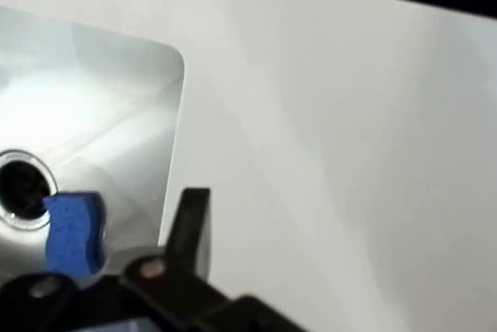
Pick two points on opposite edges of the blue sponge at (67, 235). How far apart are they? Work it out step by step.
Physical span ≈ 7.2 cm
Opposite edges: (48, 235), (100, 235)
Span in the image = 100 − 48 = 52 px
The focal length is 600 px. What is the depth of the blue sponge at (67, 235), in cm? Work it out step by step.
Distance = focal length × physical span ÷ span in the image = 600 × 7.2 ÷ 52 = 83.1 cm
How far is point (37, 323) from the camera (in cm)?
9.8
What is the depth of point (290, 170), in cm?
55.6
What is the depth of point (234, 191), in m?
0.58
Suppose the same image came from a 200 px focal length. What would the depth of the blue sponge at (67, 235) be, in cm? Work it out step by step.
Distance = focal length × physical span ÷ span in the image = 200 × 7.2 ÷ 52 = 27.7 cm
